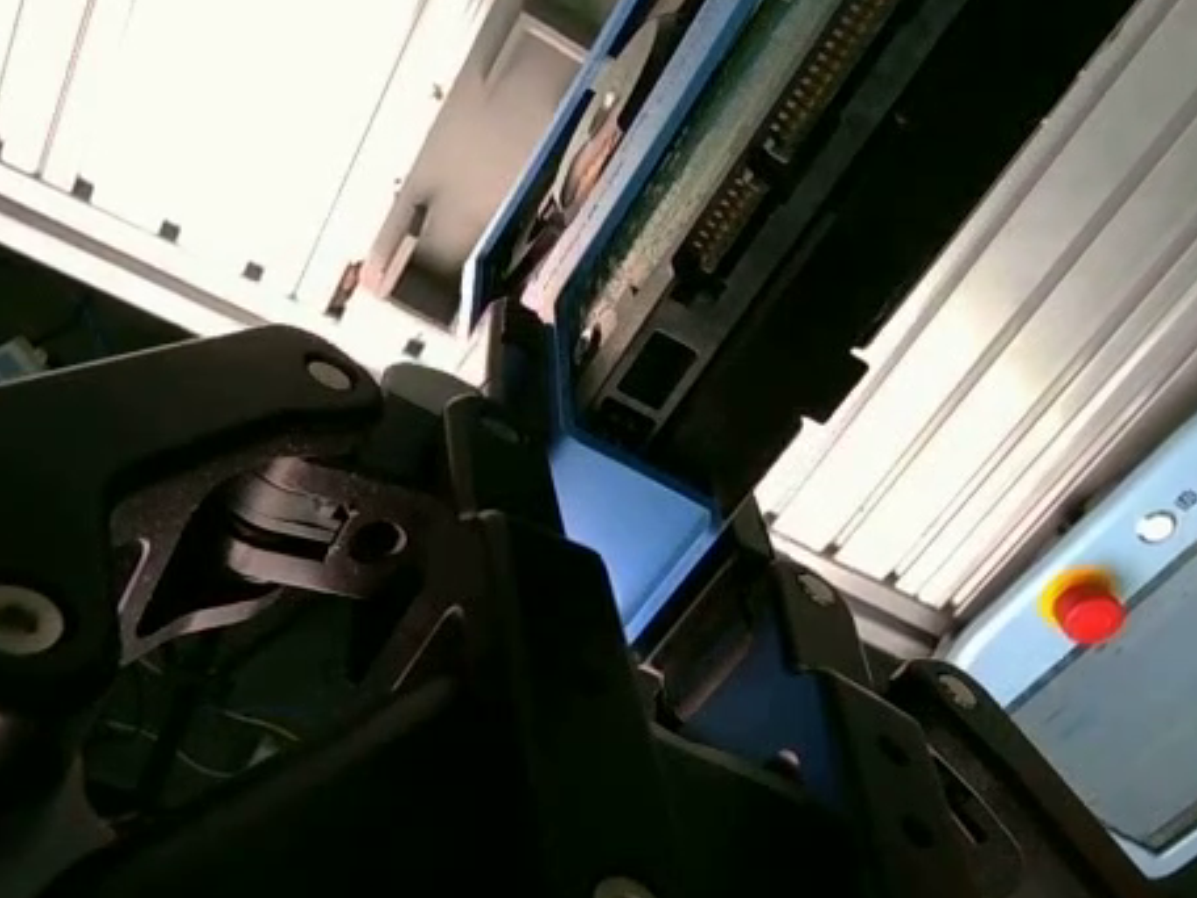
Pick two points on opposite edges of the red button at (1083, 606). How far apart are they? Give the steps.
Real size ≈ 2.9 cm
Edge pixels: (1067, 589), (1111, 634)
Size in the image = sqrt((1111 - 1067)^2 + (634 - 589)^2) = 63 px
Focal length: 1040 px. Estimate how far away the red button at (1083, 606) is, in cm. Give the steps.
Distance = focal length * real size / size in the image = 1040 * 2.9 / 63 = 47.9 cm
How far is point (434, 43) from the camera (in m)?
0.419
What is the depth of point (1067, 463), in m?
0.513
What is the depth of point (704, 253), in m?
0.125
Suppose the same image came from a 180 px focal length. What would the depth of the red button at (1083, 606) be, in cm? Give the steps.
Distance = focal length * real size / size in the image = 180 * 2.9 / 63 = 8.3 cm
